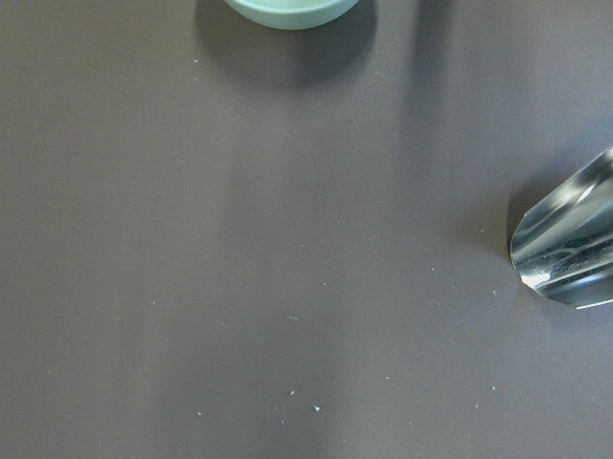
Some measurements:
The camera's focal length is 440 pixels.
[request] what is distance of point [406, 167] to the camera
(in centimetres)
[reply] Point [406, 167] sits about 31.5 cm away.
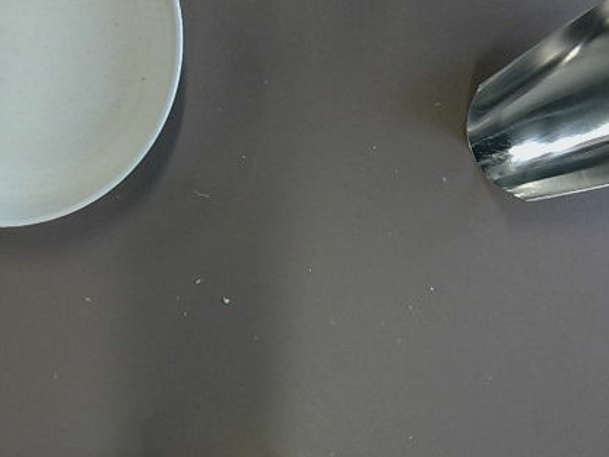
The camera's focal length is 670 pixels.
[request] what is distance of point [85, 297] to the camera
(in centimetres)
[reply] Point [85, 297] sits about 40.0 cm away.
